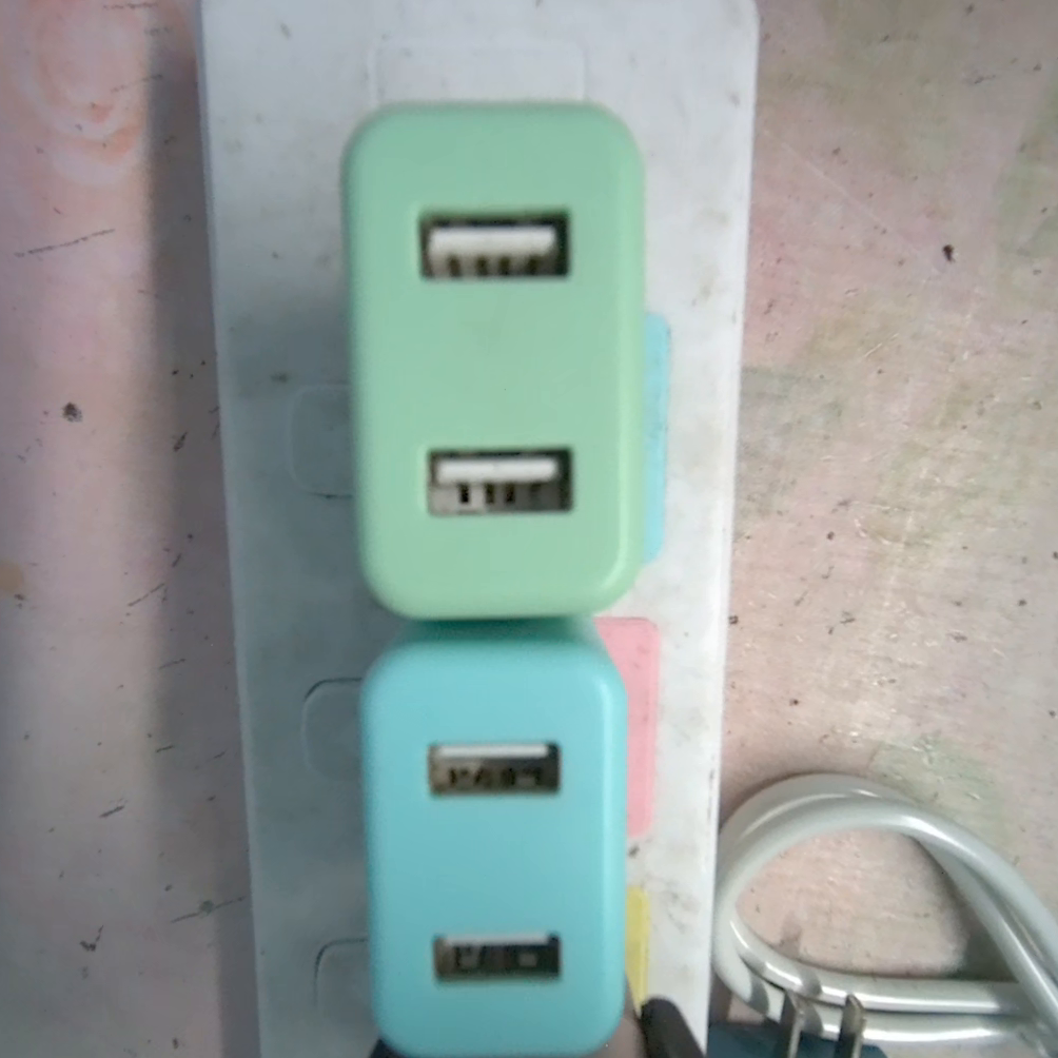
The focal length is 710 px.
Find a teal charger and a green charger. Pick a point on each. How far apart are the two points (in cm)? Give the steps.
Teal charger: at (490, 705), depth ≈ 6.6 cm
Green charger: at (490, 196), depth ≈ 5.8 cm
Offset across the image ≈ 4.0 cm
Depth offset = 6.6 - 5.8 = 0.8 cm
Distance = √(offset across the image² + depth offset²) = √(4.0² + 0.8²) = 4.1 cm
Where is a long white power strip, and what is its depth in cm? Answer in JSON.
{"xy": [329, 38], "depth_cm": 9.7}
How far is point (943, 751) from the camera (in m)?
0.148
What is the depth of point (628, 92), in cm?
9.8
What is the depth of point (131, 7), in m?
0.123
